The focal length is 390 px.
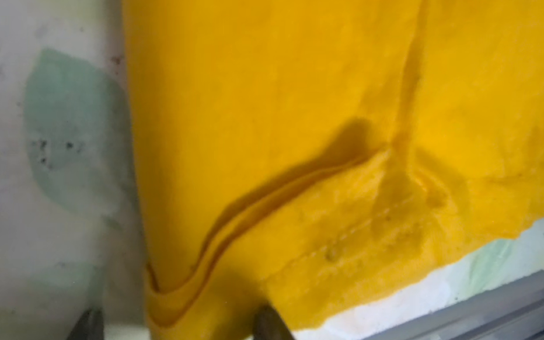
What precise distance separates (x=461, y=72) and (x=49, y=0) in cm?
10.9

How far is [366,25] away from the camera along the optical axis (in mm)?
93

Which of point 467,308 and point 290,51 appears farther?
point 467,308

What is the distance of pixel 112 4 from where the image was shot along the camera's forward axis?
66mm

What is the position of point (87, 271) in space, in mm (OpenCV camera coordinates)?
(-43, 22, 88)

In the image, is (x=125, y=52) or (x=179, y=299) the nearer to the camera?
(x=125, y=52)

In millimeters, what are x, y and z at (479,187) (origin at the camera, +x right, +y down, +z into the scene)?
(67, 4, 156)

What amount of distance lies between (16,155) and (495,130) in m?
0.143

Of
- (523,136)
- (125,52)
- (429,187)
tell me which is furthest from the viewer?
(523,136)

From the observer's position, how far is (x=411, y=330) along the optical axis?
204mm

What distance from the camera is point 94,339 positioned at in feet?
0.274

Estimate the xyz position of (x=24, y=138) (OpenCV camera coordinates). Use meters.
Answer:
(-0.047, -0.005, 0.066)

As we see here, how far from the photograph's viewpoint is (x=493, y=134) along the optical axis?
0.147 meters

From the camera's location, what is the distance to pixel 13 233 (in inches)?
2.87

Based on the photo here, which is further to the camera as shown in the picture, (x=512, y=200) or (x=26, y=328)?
(x=512, y=200)

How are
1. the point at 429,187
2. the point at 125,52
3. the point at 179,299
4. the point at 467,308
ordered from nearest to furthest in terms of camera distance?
the point at 125,52 < the point at 179,299 < the point at 429,187 < the point at 467,308

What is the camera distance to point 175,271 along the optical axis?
9.0 centimetres

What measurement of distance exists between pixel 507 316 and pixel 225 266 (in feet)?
0.747

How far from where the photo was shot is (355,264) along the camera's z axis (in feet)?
0.412

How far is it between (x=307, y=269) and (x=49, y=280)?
66 millimetres

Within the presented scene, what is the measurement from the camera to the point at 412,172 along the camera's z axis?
124 millimetres

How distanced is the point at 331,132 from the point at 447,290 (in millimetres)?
132

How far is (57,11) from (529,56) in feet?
0.463
